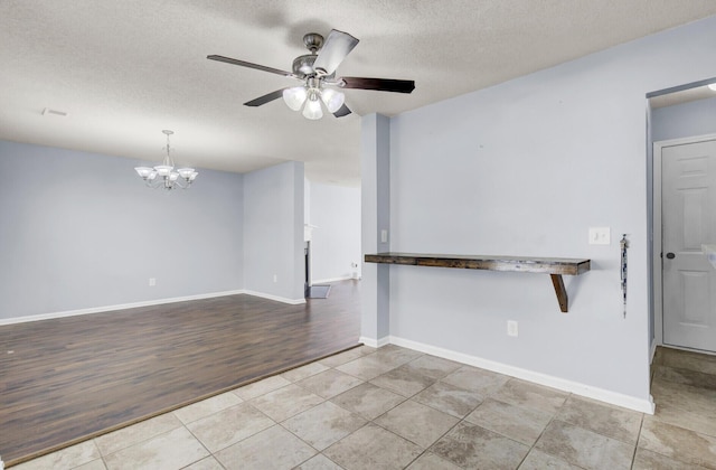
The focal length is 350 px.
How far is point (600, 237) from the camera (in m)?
2.38
